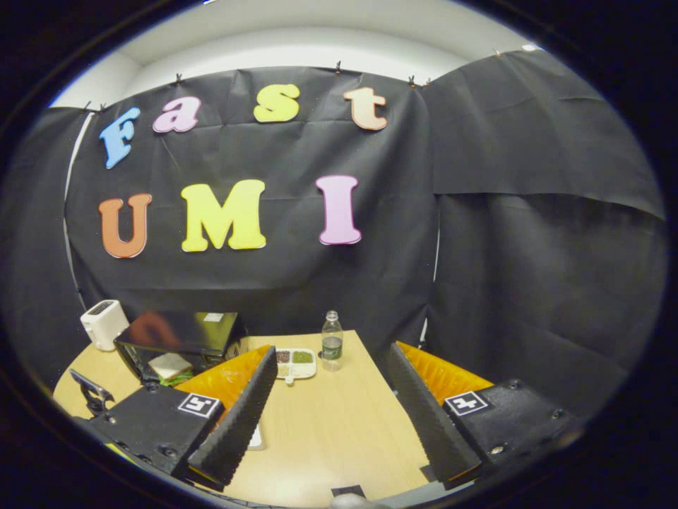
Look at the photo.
When the point at (x=210, y=215) and the point at (x=395, y=233) are compared by distance to the camera, the closer is the point at (x=210, y=215).
Of the point at (x=345, y=357) and the point at (x=286, y=181), the more distant from the viewpoint is the point at (x=286, y=181).
The depth at the point at (x=332, y=356) is 59 centimetres.
The camera is separated from the point at (x=352, y=177) by 87 centimetres.
Straight-line distance, the point at (x=352, y=177) to the point at (x=286, y=181): 27 centimetres.
The distance from the camera to the point at (x=158, y=227) is 71 centimetres.
